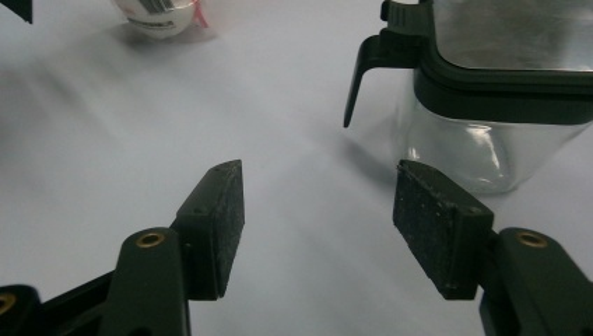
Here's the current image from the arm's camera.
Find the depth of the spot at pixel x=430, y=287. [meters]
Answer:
0.152 meters
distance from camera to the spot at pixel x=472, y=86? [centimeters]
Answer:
11.0 centimeters
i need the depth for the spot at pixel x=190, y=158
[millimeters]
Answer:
215 millimeters
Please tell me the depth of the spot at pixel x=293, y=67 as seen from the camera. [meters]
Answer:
0.252 meters
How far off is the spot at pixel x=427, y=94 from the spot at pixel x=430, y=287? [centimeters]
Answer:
9.5 centimeters
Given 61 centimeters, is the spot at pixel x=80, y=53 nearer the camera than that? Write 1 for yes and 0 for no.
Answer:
1
